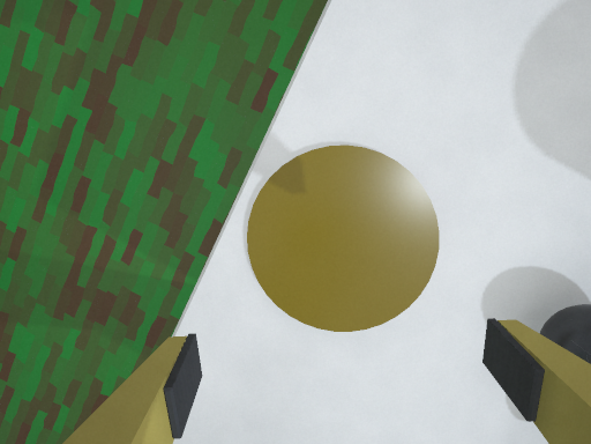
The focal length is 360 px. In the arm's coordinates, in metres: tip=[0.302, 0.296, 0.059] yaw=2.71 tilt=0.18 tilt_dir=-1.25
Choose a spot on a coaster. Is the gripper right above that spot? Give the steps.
Coaster: pixel (343, 238)
Going straight down, the gripper lands at: (340, 259)
Error right in the image ~ 0.001 m
Error up in the image ~ 0.009 m
Image right, in the arm's axes = (cos(yaw), sin(yaw)) = (cos(2.71), sin(2.71)) = (-0.908, 0.418)
Image up, in the arm's axes = (-sin(yaw), cos(yaw)) = (-0.418, -0.908)
Move = error right * image right + error up * image up = 0.001 * (-0.908, 0.418) + 0.009 * (-0.418, -0.908) = (-0.005, -0.008) m
Target = tip + move = (0.302, 0.296) + (-0.005, -0.008) = (0.297, 0.288) m
Length of the move = sqrt((-0.005)**2 + (-0.008)**2) = 0.009 m
Lined up (within 0.02 m)? 0.009 < 0.02, so yes
